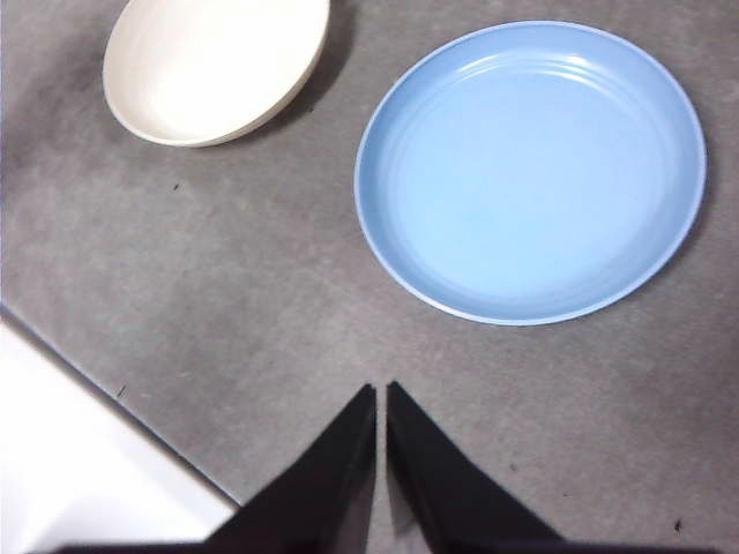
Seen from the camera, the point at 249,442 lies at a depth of 33.0 cm.
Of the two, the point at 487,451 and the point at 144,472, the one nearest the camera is the point at 487,451.
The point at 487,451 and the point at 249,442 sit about 14.8 cm from each other.
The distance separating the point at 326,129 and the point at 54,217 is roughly 24.2 cm.
